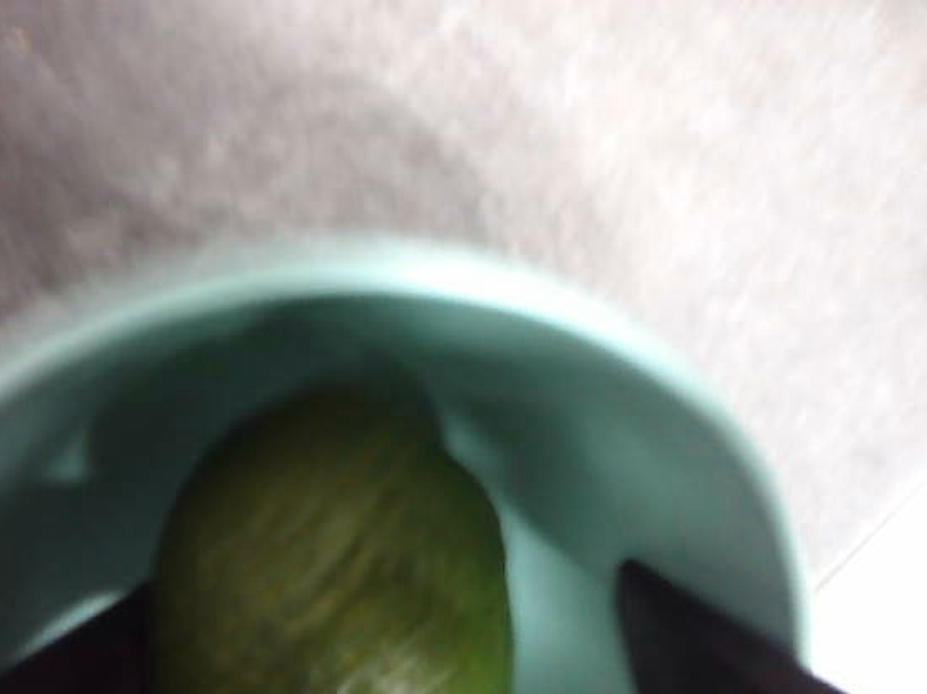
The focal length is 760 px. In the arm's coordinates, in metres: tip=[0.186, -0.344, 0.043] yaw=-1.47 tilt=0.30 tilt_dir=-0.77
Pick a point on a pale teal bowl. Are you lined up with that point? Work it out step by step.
Pale teal bowl: pixel (359, 285)
Going straight down, the gripper lands at: (409, 585)
Gap right in the image ~ -0.005 m
Gap up in the image ~ 0.048 m
Image right, in the arm's axes = (cos(yaw), sin(yaw)) = (cos(-1.47), sin(-1.47)) = (0.101, -0.995)
Image up, in the arm's axes = (-sin(yaw), cos(yaw)) = (0.995, 0.101)
Move = gap right * image right + gap up * image up = -0.005 * (0.101, -0.995) + 0.048 * (0.995, 0.101) = (0.047, 0.010) m
Goal = tip + move = (0.186, -0.344) + (0.047, 0.010) = (0.233, -0.334) m
Length of the move = sqrt(0.047**2 + 0.010**2) = 0.048 m
Lined up (within 0.02 m)? 0.048 >= 0.02, so no
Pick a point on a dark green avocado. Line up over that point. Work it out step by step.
Dark green avocado: pixel (334, 619)
Going straight down, the gripper lands at: (409, 585)
Gap right in the image ~ -0.017 m
Gap up in the image ~ 0.013 m, ignoring height (the point only appears below the landing spot because of the viewpoint)
Image right, in the arm's axes = (cos(yaw), sin(yaw)) = (cos(-1.47), sin(-1.47)) = (0.101, -0.995)
Image up, in the arm's axes = (-sin(yaw), cos(yaw)) = (0.995, 0.101)
Move = gap right * image right + gap up * image up = -0.017 * (0.101, -0.995) + 0.013 * (0.995, 0.101) = (0.011, 0.018) m
Goal = tip + move = (0.186, -0.344) + (0.011, 0.018) = (0.197, -0.326) m
Length of the move = sqrt(0.011**2 + 0.018**2) = 0.021 m
Lined up to begin with (within 0.02 m)? 0.021 >= 0.02, so no
